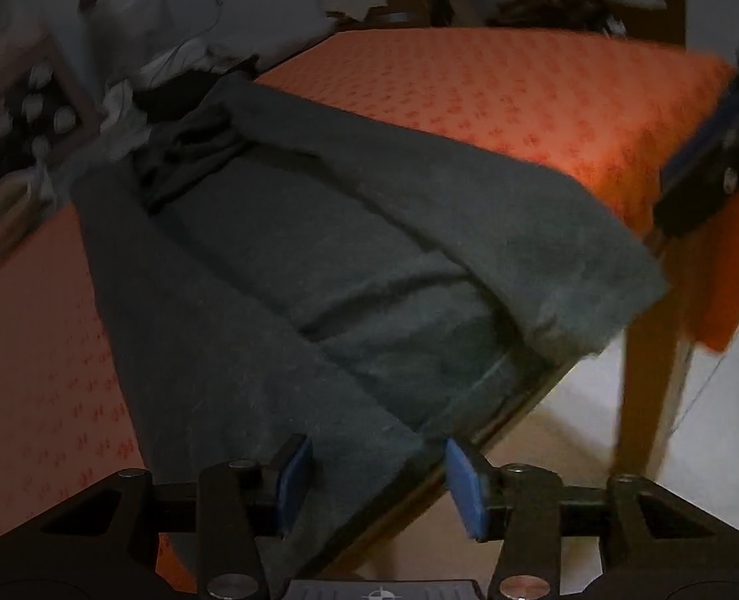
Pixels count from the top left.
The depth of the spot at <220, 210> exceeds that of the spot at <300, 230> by 0.065 m.
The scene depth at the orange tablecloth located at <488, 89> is 0.353 m.
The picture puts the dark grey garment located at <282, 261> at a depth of 0.265 m.
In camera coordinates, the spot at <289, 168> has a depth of 0.355 m.
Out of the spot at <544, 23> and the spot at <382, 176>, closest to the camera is the spot at <382, 176>.
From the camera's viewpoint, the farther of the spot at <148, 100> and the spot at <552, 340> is the spot at <148, 100>.
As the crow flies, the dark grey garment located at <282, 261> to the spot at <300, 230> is 0.026 m.
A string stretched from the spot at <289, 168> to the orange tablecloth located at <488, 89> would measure 0.164 m.
